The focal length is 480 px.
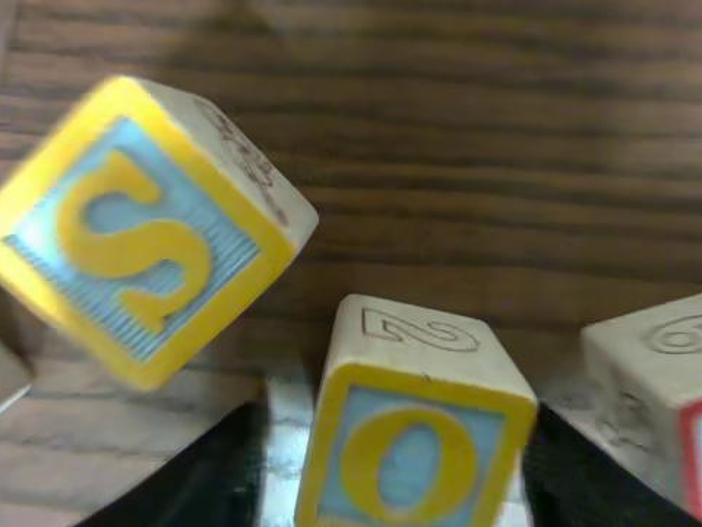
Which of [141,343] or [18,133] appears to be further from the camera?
[18,133]

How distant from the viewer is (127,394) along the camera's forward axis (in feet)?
0.32

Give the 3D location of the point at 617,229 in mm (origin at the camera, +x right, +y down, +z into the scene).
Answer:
(52, -7, 88)

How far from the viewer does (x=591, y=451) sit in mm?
70

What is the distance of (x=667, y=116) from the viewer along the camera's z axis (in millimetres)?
83

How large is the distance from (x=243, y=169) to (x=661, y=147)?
0.08m

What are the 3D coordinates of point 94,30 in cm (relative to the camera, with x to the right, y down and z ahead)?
(-4.3, -3.9, 8.3)

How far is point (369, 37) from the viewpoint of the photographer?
0.08 meters

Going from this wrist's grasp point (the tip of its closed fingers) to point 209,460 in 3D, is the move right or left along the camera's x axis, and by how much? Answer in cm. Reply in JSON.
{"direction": "left", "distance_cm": 2.8}

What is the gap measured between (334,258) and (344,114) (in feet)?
0.09

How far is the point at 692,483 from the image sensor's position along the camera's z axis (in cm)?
6.7

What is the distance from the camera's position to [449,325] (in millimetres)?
86

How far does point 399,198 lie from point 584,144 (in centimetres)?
3.6

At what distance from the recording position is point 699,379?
0.217ft

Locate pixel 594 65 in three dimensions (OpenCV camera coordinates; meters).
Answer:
(0.044, -0.036, 0.082)

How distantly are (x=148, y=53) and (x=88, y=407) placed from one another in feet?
0.23

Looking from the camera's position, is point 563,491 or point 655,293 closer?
point 563,491

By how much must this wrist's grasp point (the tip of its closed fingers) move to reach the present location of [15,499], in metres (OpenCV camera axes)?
(-0.077, 0.016, 0.010)

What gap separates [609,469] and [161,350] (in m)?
0.07

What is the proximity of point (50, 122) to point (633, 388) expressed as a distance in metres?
0.11

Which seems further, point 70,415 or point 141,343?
point 70,415

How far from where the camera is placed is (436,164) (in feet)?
0.28

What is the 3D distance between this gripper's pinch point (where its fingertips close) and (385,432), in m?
0.03

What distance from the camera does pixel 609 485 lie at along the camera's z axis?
0.06 metres
